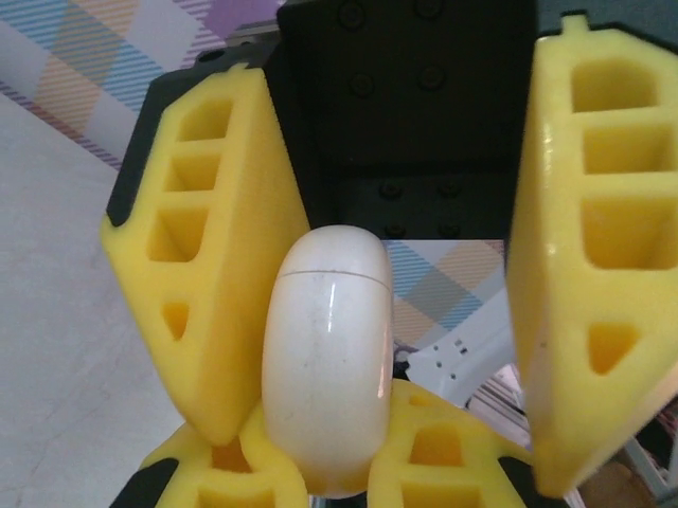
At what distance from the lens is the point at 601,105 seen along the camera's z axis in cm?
6.2

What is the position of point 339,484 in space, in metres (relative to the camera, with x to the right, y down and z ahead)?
(0.001, 0.036, 0.065)

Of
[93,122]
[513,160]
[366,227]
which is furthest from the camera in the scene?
[93,122]

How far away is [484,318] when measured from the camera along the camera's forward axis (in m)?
0.407

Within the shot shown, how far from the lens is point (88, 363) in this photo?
39.2 cm

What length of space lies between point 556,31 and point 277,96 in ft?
0.163

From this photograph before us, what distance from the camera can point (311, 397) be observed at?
63 millimetres

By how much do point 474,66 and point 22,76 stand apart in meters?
0.805

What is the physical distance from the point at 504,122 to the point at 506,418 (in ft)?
2.952

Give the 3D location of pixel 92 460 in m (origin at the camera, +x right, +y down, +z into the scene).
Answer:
(-0.195, 0.167, 0.334)

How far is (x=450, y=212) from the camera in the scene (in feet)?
0.386

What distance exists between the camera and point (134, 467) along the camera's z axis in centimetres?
34.9

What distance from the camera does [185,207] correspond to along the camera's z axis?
6.7cm

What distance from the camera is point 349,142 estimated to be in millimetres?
109

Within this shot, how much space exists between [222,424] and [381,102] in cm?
7.8

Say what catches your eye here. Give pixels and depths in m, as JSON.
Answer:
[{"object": "white oval charging case", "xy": [326, 350], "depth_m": 0.064}]

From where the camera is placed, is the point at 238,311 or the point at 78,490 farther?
the point at 78,490

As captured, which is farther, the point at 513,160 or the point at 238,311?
the point at 513,160
